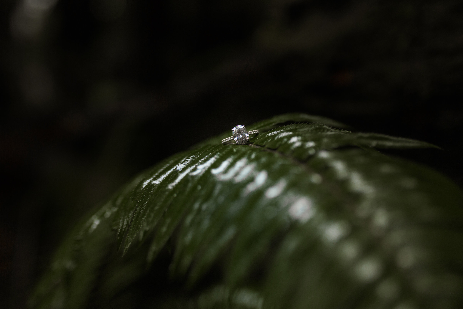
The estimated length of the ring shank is two centimetres.
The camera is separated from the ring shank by fifteen centimetres.
